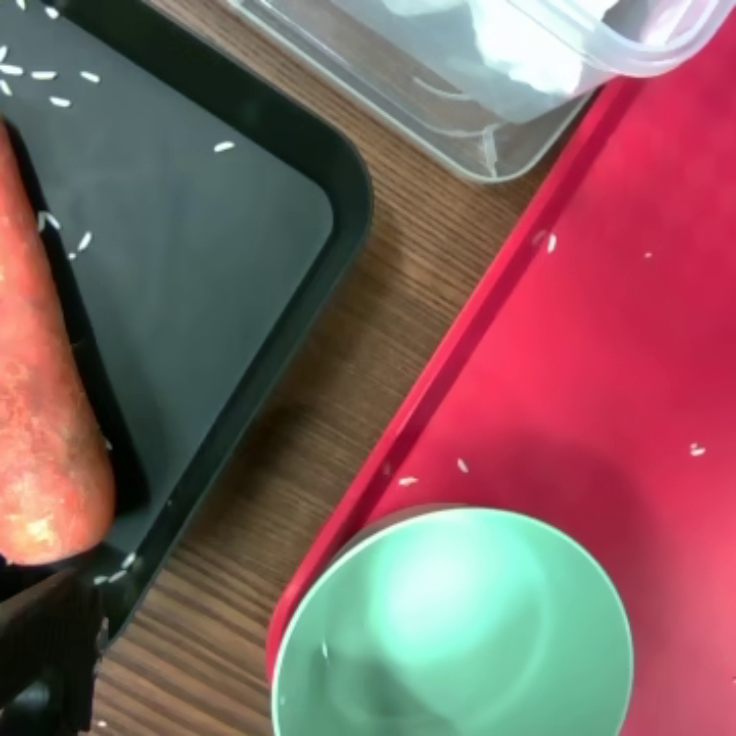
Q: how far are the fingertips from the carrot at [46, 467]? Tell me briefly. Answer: Estimated at 155 millimeters.
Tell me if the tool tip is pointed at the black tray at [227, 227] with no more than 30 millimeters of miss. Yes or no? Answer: No.
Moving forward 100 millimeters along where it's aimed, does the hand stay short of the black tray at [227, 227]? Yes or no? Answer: Yes.
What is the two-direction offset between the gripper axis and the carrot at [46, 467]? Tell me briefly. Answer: Move 115 millimeters left and 42 millimeters down.
